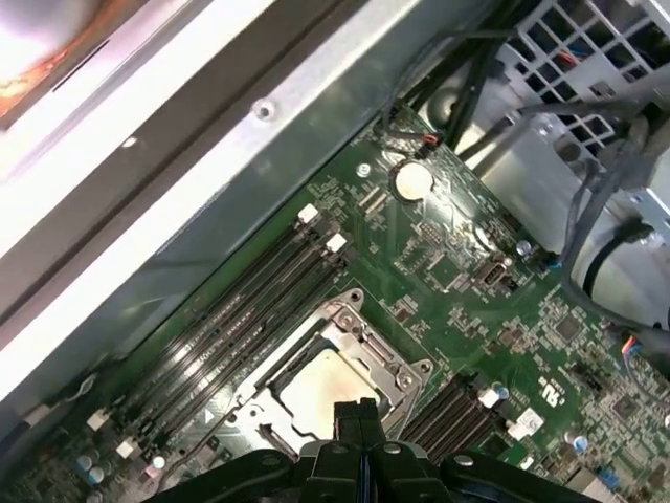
Guess how far the cpu at 319,387 is from the lens.
220 mm
Checking: how far is the spot at pixel 412,247 from my camera right now?
231 mm
Which one is more distant from the lens: the spot at pixel 132,219 or the spot at pixel 376,225?
the spot at pixel 376,225
How far away from the viewer does the spot at pixel 447,302 sit?
233 mm
The spot at pixel 379,303 — depth?
230 mm
